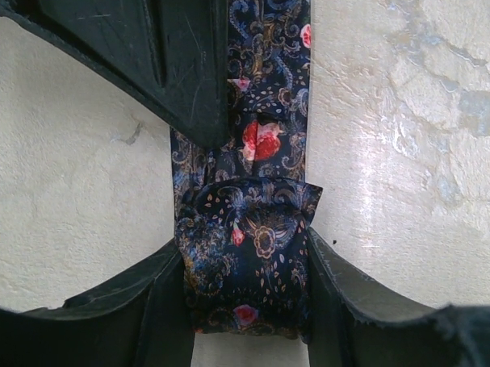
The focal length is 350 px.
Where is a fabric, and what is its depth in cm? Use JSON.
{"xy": [245, 198], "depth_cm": 13.2}
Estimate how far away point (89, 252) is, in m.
0.15
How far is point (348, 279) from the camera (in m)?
0.09
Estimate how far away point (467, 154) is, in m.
0.17
